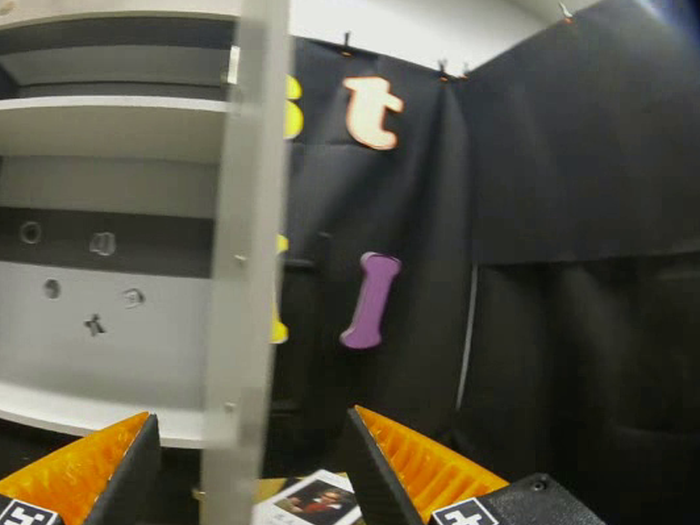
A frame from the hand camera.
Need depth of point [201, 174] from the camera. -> 28.0 in
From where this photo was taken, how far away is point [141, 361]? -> 26.5 in
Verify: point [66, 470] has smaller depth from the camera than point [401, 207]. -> Yes
